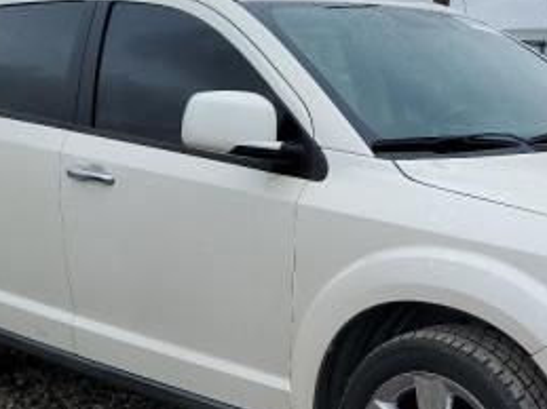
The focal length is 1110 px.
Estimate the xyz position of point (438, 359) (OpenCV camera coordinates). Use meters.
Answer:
(0.44, 0.42, 2.94)

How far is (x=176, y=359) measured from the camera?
3.77m

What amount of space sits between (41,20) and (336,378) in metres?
2.06

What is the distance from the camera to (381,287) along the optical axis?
310 cm

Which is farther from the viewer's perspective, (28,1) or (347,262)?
(28,1)

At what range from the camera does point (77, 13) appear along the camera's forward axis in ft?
14.3

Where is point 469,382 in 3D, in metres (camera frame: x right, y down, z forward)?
(0.52, 0.47, 2.87)

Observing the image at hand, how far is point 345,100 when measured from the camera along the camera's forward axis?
3.47m

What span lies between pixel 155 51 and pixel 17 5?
0.97 meters

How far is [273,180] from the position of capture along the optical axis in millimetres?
3448

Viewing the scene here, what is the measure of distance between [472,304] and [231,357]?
100cm

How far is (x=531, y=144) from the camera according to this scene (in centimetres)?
355

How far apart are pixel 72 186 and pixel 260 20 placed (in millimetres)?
953

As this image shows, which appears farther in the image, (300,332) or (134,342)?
(134,342)

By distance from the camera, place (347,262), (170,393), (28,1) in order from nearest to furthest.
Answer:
(347,262) < (170,393) < (28,1)

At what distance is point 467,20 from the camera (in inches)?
178

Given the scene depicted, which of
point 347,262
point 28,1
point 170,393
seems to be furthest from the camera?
point 28,1

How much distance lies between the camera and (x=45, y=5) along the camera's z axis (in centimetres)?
456

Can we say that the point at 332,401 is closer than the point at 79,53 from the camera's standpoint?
Yes

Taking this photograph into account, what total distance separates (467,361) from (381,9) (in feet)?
5.64

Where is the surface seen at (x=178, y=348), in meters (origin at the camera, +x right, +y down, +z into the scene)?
(-0.32, 0.49, 3.77)

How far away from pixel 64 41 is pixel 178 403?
149 centimetres

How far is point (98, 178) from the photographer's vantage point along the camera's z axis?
3.99 m
